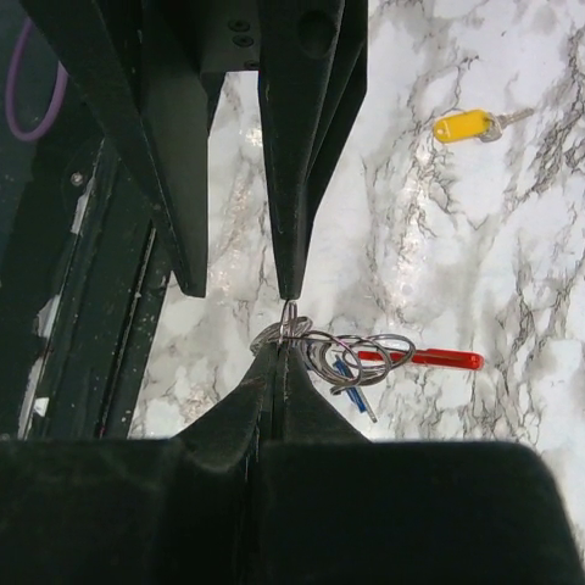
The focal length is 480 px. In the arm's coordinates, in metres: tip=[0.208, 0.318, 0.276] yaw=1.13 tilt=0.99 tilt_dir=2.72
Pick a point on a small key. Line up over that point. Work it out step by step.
Small key: at (499, 122)
Going straight down, the gripper lands at: (304, 356)
Error right in the picture ≈ 0.173 m
Error up in the picture ≈ 0.202 m
Picture right, in the arm's axes = (cos(yaw), sin(yaw)) = (cos(1.13), sin(1.13)) = (0.427, 0.904)
Picture up, in the arm's axes = (-sin(yaw), cos(yaw)) = (-0.904, 0.427)
Move = error right × picture right + error up × picture up = 0.173 × (0.427, 0.904) + 0.202 × (-0.904, 0.427) = (-0.109, 0.243) m
Goal = tip + move = (0.208, 0.318) + (-0.109, 0.243) = (0.099, 0.561) m
Length of the move = √((-0.109)² + 0.243²) = 0.266 m
Already lined up (within 0.02 m)? 0.266 ≥ 0.02, so no
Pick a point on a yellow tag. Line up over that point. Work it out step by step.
Yellow tag: at (466, 124)
Going straight down, the gripper lands at: (304, 356)
Error right in the picture ≈ 0.145 m
Error up in the picture ≈ 0.200 m
Picture right, in the arm's axes = (cos(yaw), sin(yaw)) = (cos(1.13), sin(1.13)) = (0.427, 0.904)
Picture up, in the arm's axes = (-sin(yaw), cos(yaw)) = (-0.904, 0.427)
Move = error right × picture right + error up × picture up = 0.145 × (0.427, 0.904) + 0.200 × (-0.904, 0.427) = (-0.119, 0.216) m
Goal = tip + move = (0.208, 0.318) + (-0.119, 0.216) = (0.089, 0.534) m
Length of the move = √((-0.119)² + 0.216²) = 0.247 m
Already lined up (within 0.02 m)? 0.247 ≥ 0.02, so no
